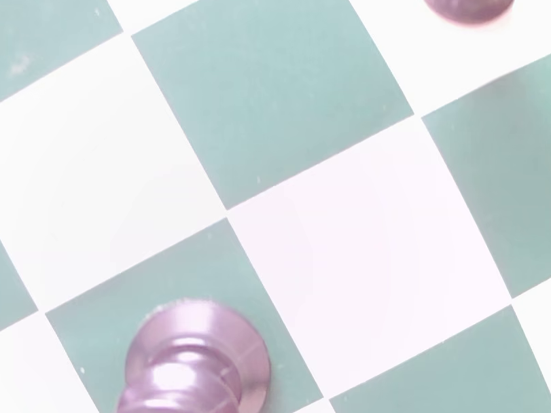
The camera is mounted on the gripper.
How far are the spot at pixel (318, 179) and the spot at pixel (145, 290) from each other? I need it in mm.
about 36 mm
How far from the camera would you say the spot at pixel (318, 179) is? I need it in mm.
about 146 mm
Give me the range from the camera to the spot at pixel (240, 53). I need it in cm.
about 14.6 cm
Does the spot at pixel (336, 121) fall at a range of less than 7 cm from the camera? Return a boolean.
false
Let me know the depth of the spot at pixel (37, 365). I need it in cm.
about 14.6 cm
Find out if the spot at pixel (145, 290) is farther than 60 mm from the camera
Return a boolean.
true
